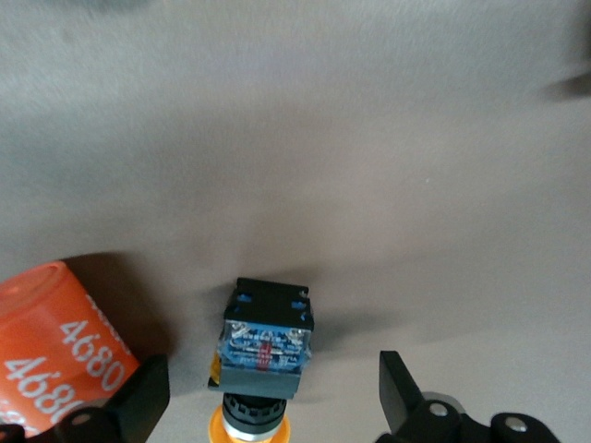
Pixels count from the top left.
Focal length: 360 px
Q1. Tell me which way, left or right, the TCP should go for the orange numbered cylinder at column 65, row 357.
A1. left

